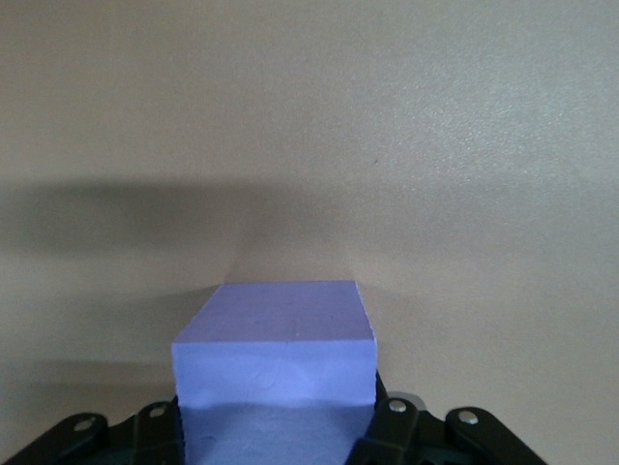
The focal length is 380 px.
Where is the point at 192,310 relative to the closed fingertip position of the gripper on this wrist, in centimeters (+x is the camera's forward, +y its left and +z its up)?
(0.2, 4.2, 2.6)

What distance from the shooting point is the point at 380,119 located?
15.3 centimetres

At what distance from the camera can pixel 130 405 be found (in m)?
0.174

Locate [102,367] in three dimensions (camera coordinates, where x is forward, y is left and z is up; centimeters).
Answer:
(17.2, 9.7, -6.2)

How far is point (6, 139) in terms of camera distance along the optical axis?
0.156 meters

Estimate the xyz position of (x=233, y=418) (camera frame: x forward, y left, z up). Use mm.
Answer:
(106, 22, -53)

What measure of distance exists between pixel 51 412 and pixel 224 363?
133 mm

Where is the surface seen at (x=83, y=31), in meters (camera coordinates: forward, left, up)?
(0.148, 0.091, 0.081)

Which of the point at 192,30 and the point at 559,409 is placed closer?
the point at 192,30

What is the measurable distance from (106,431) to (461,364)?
14.4 cm

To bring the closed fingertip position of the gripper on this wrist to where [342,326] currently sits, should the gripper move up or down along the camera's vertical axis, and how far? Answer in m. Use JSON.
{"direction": "up", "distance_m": 0.032}

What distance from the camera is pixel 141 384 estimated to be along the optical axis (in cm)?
17.2

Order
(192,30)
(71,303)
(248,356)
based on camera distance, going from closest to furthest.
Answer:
1. (248,356)
2. (192,30)
3. (71,303)

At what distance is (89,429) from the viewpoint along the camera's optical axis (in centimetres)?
10.2

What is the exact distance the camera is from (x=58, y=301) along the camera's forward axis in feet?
0.549

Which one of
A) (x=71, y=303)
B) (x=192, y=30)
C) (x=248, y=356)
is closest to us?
(x=248, y=356)

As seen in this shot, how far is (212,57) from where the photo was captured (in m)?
0.148

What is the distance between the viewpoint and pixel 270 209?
0.520 ft

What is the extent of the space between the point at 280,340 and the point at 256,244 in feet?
0.209

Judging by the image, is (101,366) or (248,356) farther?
(101,366)

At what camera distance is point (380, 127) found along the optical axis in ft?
0.503

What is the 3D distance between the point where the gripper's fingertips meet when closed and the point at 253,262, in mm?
50

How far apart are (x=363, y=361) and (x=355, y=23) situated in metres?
0.125

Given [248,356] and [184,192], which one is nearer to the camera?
[248,356]

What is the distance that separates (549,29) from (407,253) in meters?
0.105

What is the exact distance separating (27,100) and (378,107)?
0.474 ft

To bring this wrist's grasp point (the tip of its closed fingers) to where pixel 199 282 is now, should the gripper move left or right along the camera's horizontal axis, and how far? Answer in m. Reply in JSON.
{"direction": "left", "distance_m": 0.038}
